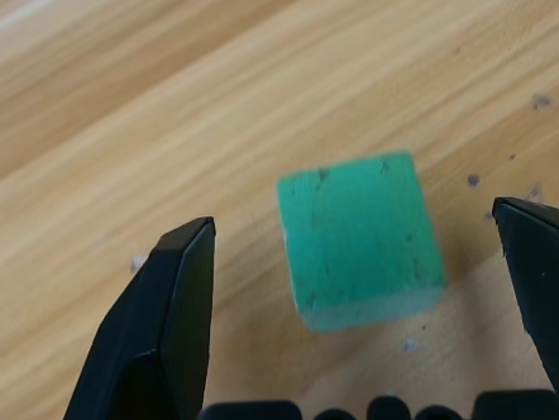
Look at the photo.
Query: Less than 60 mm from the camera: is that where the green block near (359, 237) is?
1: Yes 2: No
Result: 2: No
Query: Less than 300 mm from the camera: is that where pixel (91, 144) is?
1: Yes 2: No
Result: 1: Yes
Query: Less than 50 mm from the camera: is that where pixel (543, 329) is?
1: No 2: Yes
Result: 1: No
